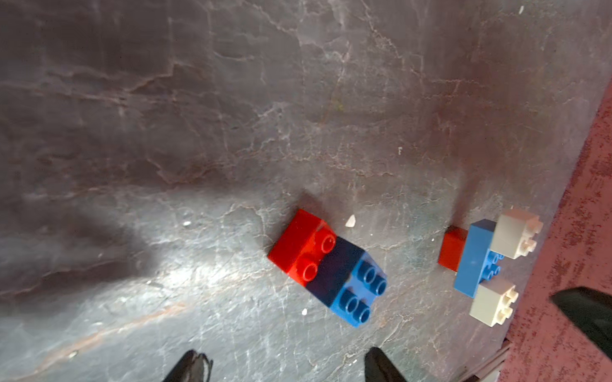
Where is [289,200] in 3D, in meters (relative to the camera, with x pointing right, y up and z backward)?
(-0.010, -0.005, -0.149)

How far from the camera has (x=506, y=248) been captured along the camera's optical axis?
0.247 m

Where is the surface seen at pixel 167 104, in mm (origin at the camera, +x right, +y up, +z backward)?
(-52, 30, -101)

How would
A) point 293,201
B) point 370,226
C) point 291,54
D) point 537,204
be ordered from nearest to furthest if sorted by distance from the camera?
point 291,54, point 293,201, point 370,226, point 537,204

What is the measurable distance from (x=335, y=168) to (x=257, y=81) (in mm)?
66

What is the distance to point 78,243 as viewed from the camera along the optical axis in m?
0.092

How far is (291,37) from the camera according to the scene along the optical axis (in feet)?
0.421

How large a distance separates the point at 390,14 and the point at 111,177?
0.526ft

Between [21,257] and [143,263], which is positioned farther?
[143,263]

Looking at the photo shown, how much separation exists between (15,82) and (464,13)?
0.826 feet

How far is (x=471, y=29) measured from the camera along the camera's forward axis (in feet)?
0.732

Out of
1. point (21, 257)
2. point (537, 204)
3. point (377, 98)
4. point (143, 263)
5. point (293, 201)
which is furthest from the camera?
point (537, 204)

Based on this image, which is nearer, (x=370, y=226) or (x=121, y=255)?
(x=121, y=255)

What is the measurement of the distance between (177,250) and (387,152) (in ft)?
0.470

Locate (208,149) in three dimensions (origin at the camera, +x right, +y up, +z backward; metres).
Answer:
(-0.041, 0.016, -0.115)

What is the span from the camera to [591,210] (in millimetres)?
611

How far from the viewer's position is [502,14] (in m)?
0.248

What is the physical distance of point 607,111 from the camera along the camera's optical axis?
2.044 ft

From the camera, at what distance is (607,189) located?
1.974 feet

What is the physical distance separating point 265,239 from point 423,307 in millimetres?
233

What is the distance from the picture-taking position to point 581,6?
36.2cm

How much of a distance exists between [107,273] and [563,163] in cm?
66.2

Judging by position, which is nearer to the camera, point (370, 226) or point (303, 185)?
point (303, 185)
